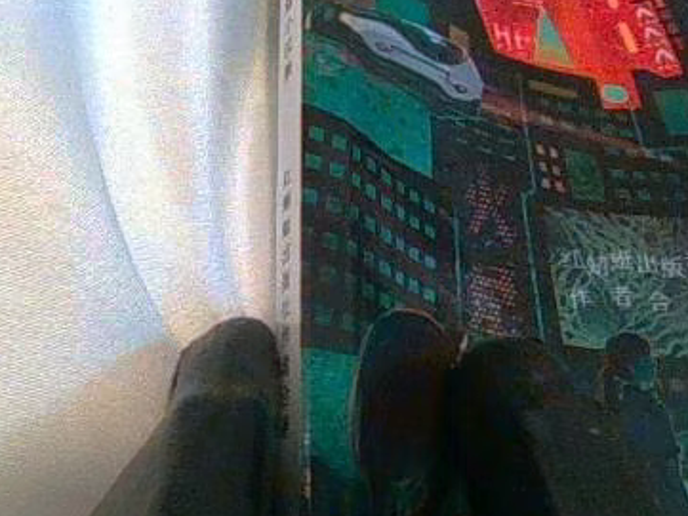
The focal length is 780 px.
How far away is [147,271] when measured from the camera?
0.101 metres

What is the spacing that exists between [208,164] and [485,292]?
4.2 centimetres

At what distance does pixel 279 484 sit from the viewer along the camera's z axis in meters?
0.088

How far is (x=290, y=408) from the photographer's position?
0.091m

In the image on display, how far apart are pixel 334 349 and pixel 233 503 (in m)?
0.031

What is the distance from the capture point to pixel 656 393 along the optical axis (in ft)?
0.362

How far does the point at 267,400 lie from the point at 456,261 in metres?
0.037

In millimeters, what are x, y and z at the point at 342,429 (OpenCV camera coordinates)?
(0, 20, 90)

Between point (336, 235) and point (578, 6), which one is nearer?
point (336, 235)

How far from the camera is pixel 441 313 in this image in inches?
4.05

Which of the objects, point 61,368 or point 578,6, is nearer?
point 61,368

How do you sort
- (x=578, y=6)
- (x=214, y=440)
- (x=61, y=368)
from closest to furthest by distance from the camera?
(x=214, y=440) → (x=61, y=368) → (x=578, y=6)

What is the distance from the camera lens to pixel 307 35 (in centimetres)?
11.1

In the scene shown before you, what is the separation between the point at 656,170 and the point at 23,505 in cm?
10.5

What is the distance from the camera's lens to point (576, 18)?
0.445ft

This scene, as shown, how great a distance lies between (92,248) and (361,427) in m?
0.042

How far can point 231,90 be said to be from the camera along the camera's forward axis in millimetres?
112

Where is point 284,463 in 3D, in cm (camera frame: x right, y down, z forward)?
(-0.7, 2.4, 9.0)

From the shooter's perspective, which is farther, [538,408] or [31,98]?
[31,98]

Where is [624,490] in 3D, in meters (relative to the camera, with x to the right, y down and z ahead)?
(0.024, 0.020, 0.067)

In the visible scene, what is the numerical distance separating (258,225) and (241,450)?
0.041 metres

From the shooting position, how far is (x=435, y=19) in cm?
12.4

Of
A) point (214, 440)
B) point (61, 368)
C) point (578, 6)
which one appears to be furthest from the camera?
point (578, 6)
